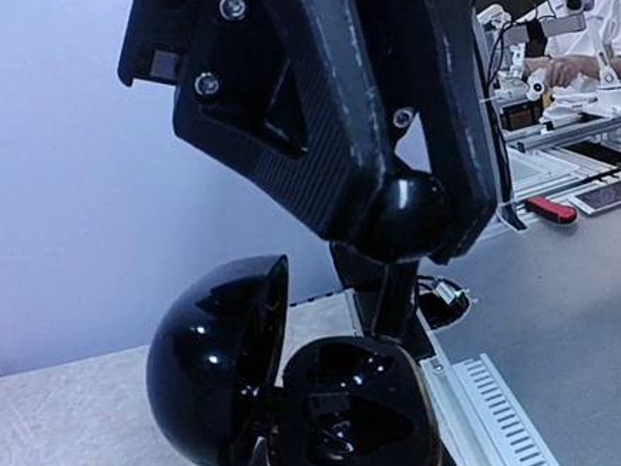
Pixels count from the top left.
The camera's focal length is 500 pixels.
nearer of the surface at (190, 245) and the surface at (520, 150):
The surface at (190, 245).
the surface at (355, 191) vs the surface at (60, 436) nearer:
The surface at (355, 191).
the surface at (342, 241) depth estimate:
7.8cm.
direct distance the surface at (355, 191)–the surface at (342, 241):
0.9cm.
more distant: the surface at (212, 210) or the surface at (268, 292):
The surface at (212, 210).
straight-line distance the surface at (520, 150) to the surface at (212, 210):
76.5cm.
